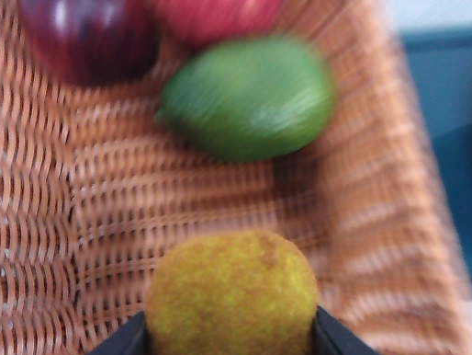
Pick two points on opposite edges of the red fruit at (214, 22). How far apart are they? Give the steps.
True span ≈ 5.4 cm
Endpoints: (163, 22), (275, 22)
Span in the image = 275 − 163 = 112 px
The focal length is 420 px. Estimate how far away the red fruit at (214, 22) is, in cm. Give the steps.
Depth = focal length × true span / span in the image = 420 × 5.4 / 112 = 20.2 cm
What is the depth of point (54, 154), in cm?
21.3
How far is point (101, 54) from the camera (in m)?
0.194
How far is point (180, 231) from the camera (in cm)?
21.9
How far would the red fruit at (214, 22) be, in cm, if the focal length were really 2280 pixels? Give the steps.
Depth = focal length × true span / span in the image = 2280 × 5.4 / 112 = 109.9 cm
